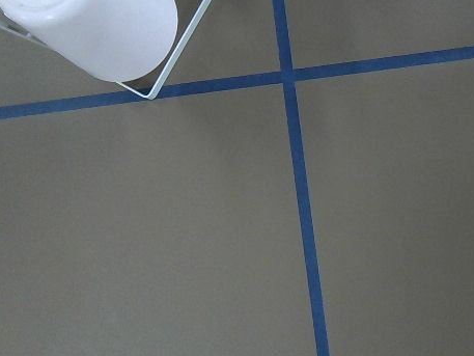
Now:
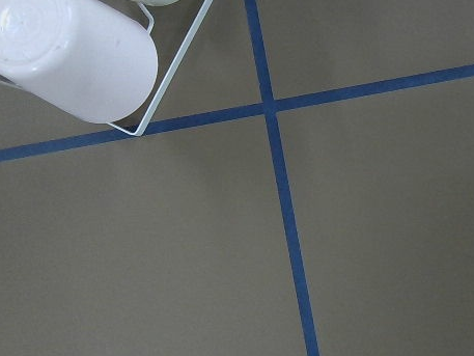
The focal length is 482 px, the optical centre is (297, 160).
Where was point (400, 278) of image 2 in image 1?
[413, 259]
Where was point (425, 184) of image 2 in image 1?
[445, 164]
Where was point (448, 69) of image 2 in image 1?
out of view
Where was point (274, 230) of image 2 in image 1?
[286, 204]
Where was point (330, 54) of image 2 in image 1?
[354, 24]
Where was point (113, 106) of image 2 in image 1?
[130, 63]
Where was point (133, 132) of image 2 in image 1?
[145, 95]
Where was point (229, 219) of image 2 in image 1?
[241, 190]
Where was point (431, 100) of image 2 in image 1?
[457, 77]
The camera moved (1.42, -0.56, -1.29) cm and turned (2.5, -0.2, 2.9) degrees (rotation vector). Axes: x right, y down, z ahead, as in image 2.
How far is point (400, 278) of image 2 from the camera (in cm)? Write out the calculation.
Match in image 1: (413, 259)
Lens distortion: small
Without the rotation = (413, 259) rotated by (-2.5, 0.2, -2.9) degrees = (421, 275)
Disparity in x = 421 - 400 = 21 px
Pixels from centre = 421 - 297 = 124 px
Depth = (focal length * move right - pixels from centre * move ahead) / disparity = (482 * 1.42 - 124 * (-1.29)) / 21 = (684.44 - (-159.96)) / 21 = 844.4 / 21 = 40.2 cm
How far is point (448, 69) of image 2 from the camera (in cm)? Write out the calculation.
Match in image 1: out of view, so can't triangulate
Depth by eye ≈ 40.8 cm
